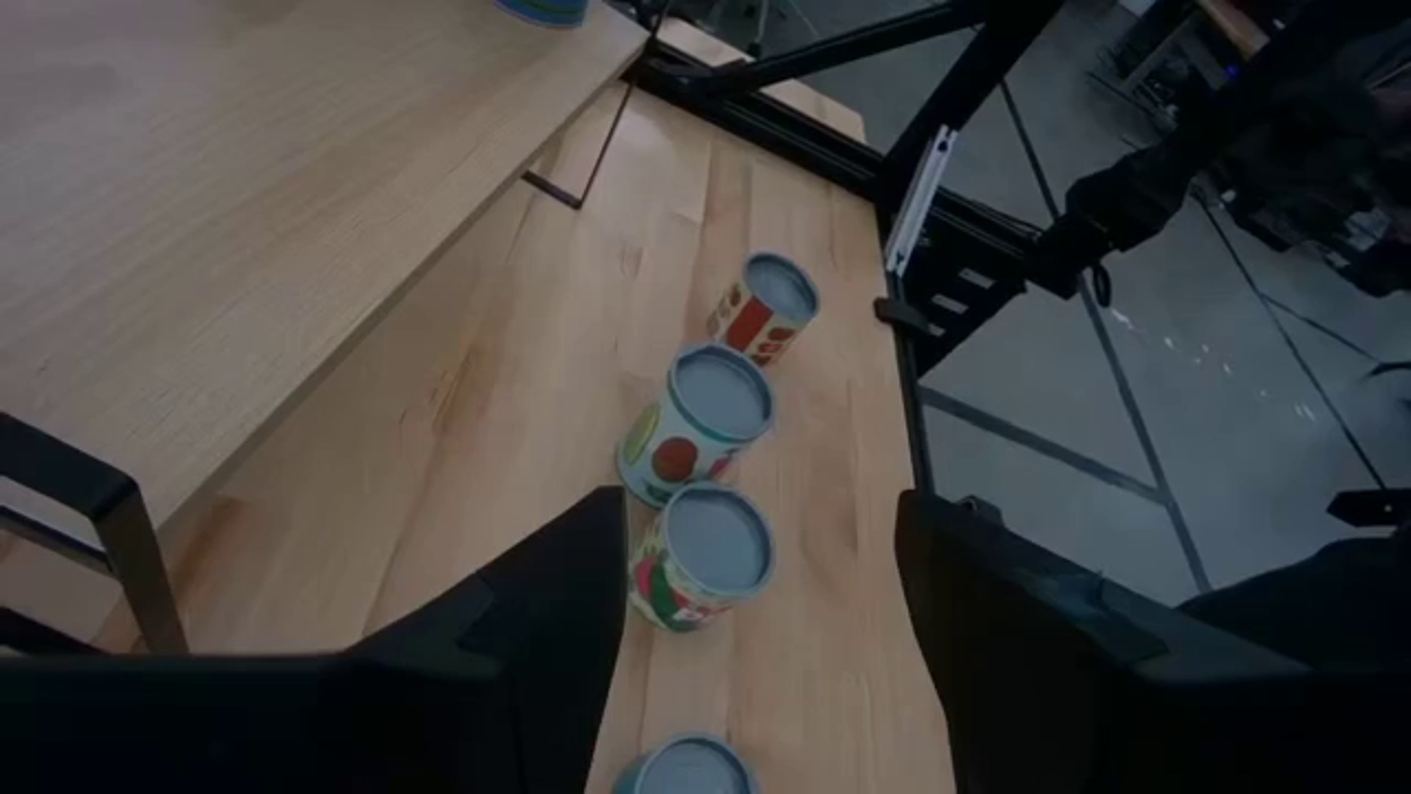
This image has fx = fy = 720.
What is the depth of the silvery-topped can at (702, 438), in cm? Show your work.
Actual span ≈ 5.3 cm
Endpoints: (660, 395), (728, 464)
Apparent span = √((728 - 660)² + (464 - 395)²) = 97 px
Depth = focal length × actual span / apparent span = 720 × 5.3 / 97 = 39.3 cm
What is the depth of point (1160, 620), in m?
0.066
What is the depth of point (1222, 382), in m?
2.799
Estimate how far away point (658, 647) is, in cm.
37.9
